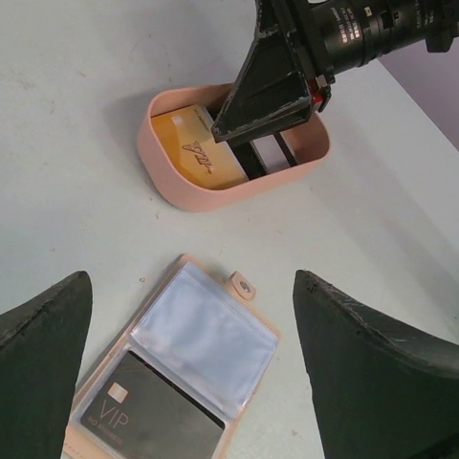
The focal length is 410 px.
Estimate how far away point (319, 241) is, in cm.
40.1
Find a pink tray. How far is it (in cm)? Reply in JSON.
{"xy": [189, 196], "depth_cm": 31.6}
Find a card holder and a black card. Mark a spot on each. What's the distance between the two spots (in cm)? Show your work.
Card holder: at (164, 396), depth ~ 26.9 cm
Black card: at (144, 418), depth ~ 25.8 cm
Offset in the image plane ~ 1.5 cm
Depth offset = 26.9 - 25.8 = 1.1 cm
Straight-line distance = sqrt(offset in the image plane**2 + depth offset**2) = sqrt(1.5**2 + 1.1**2) = 1.9 cm
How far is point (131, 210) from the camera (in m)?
0.328
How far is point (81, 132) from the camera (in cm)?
34.0
